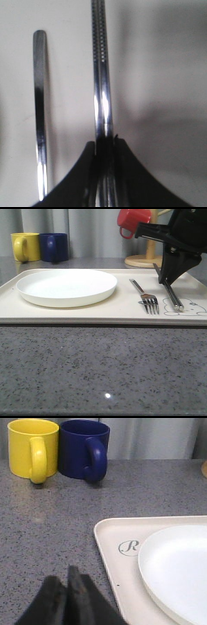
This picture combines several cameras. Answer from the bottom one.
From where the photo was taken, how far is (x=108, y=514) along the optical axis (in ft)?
1.659

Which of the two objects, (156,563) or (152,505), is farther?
(152,505)

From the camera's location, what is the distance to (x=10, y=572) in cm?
37.6

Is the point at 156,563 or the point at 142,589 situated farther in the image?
the point at 156,563

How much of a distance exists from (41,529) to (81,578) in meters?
0.348

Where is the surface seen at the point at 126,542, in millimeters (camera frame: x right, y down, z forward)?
(29, 28, 447)

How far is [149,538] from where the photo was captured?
1.408ft

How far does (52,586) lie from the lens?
10.6cm

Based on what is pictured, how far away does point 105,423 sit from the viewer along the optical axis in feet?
2.111

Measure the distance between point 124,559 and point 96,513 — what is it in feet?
0.368

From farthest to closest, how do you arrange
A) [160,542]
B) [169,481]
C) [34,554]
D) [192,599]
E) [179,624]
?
[169,481], [160,542], [34,554], [192,599], [179,624]

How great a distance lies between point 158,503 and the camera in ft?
1.802

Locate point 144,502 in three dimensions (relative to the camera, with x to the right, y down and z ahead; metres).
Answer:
(0.064, -0.030, 0.547)

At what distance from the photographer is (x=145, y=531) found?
47.5 centimetres

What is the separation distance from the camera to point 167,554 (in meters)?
0.433

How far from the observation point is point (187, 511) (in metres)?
0.536

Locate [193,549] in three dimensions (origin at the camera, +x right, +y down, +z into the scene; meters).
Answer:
(0.113, 0.035, 0.448)

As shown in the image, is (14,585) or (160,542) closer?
(14,585)

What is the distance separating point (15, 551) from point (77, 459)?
23.2 cm

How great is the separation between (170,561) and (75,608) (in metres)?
0.331

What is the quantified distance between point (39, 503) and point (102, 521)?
11.1cm

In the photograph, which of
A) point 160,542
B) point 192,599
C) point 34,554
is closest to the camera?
point 192,599

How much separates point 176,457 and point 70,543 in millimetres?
375
